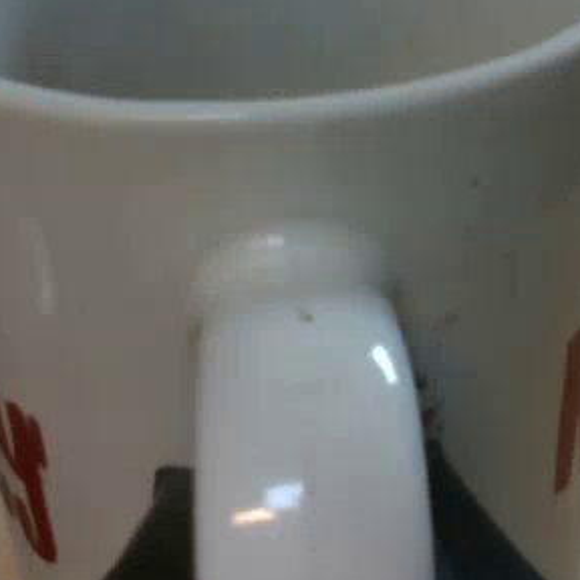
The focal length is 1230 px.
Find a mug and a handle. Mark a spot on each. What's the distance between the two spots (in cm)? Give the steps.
Mug: pixel (272, 127), depth: about 11.2 cm
Handle: pixel (313, 526), depth: about 8.5 cm
Offset across the image: about 3.1 cm
Depth offset = 11.2 - 8.5 = 2.7 cm
Total distance = sqrt(offset across the image^2 + depth offset^2) = sqrt(3.1^2 + 2.7^2) = 4.1 cm
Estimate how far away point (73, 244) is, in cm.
12.0
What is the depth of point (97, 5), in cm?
16.4
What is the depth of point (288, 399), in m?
0.094
